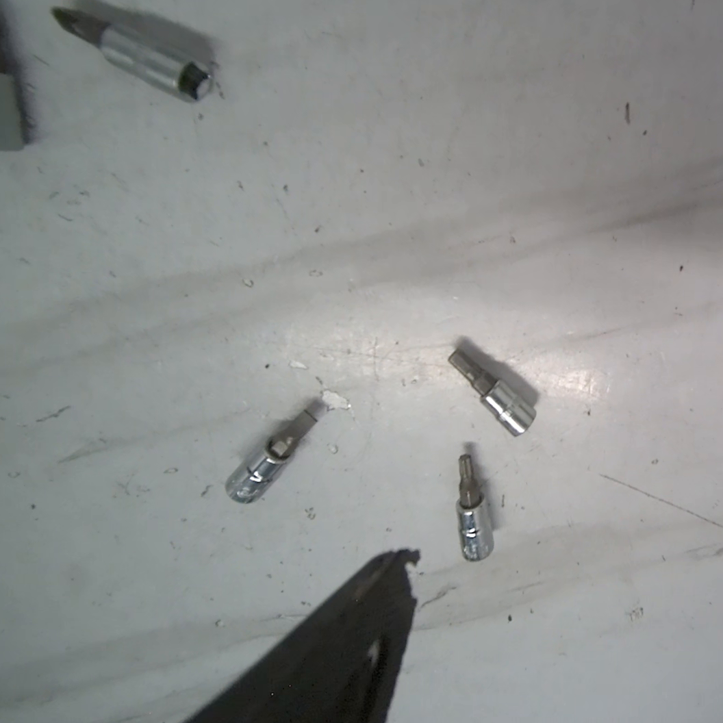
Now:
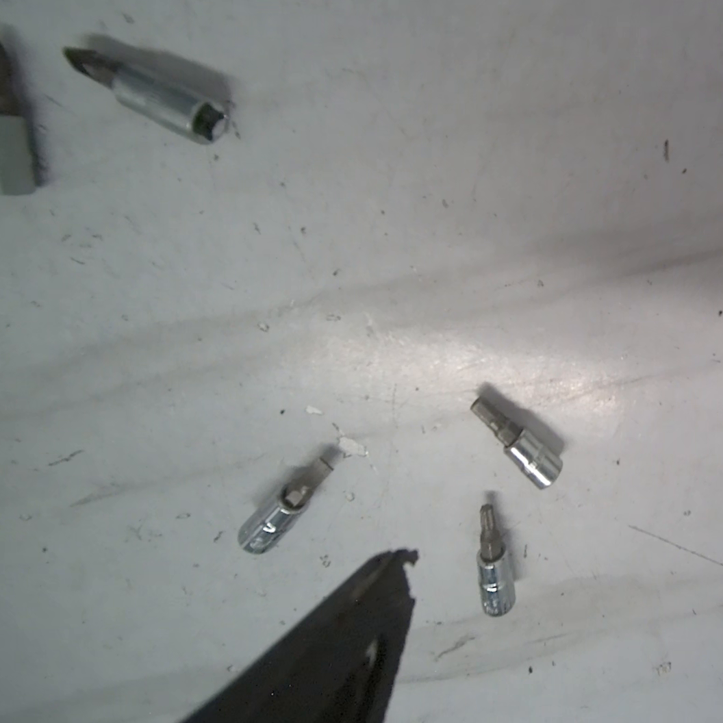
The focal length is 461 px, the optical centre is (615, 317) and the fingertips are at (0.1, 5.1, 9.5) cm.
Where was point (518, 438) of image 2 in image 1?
[493, 388]
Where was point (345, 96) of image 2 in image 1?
[324, 58]
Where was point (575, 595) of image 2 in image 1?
[551, 544]
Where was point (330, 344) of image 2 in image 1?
[313, 299]
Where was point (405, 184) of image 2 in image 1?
[383, 144]
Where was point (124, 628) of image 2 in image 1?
[112, 584]
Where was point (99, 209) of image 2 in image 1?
[87, 167]
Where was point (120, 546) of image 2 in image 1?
[108, 501]
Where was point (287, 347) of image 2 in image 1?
[272, 302]
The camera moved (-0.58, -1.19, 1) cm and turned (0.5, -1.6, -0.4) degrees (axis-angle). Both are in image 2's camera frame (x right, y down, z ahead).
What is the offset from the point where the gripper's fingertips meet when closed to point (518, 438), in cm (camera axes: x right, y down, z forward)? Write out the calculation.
Match in image 1: (493, 388)
Lens distortion: small
With the camera's turn undone = (493, 388) rotated by (-0.5, 1.6, 0.4) degrees = (506, 391)
Disparity in y = 391 - 438 = -47 px
Pixels from centre = 391 - 317 = 74 px
Depth = (focal length · move down - pixels from centre · move ahead) / disparity = (461 · (-1.19) - 74 · 1) / (-47) = (-548.59 - 74) / (-47) = -622.59 / (-47) = 13.2 cm
Right of the camera ≈ -2.8 cm
Down from the camera ≈ 3.3 cm
Offset = (right, down, depth) - fingertips = (-2.8, 3.3, 13.2) - (0.1, 5.1, 9.5) = (-2.9, -1.8, 3.7) cm
Between the fingers? no
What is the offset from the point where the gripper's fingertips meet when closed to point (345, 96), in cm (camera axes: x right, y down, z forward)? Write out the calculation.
Match in image 1: (324, 58)
Lens distortion: small, but non-square pixels can throw off triangulation
Estimated depth ≈ 11.4 cm
Right of the camera ≈ -6.7 cm
Down from the camera ≈ -5.1 cm
Offset = (right, down, depth) - fingertips = (-6.7, -5.1, 11.4) - (0.1, 5.1, 9.5) = (-6.8, -10.2, 1.9) cm
Between the fingers? no
